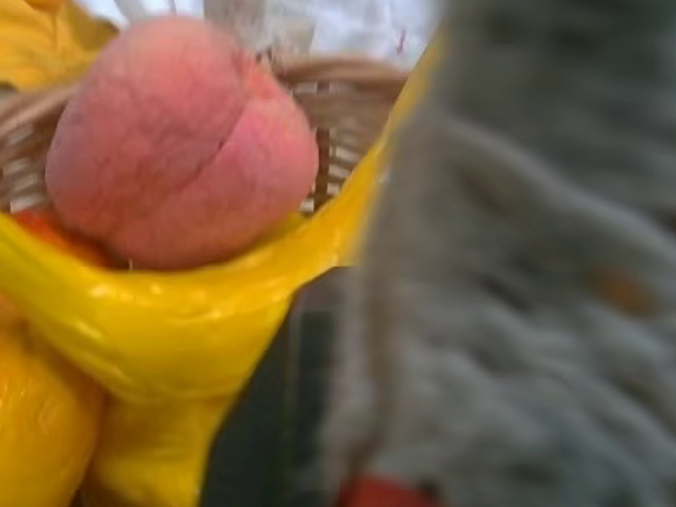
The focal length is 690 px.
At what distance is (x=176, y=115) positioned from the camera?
0.444 ft

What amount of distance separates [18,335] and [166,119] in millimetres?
50

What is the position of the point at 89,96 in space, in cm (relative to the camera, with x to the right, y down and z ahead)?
(-5.2, -3.3, 14.1)

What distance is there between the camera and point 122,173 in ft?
0.446

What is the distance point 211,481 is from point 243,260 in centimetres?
8.2

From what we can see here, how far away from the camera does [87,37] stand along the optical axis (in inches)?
14.88

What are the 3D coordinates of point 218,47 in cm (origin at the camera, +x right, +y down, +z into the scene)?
(-2.5, -4.3, 14.3)

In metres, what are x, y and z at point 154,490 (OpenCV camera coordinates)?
(-0.035, 0.046, 0.132)

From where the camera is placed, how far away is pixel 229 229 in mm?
147

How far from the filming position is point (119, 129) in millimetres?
134

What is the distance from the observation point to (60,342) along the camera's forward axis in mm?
123

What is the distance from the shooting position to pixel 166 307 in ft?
0.418

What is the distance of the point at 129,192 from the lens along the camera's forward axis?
0.138m

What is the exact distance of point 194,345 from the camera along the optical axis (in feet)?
0.418
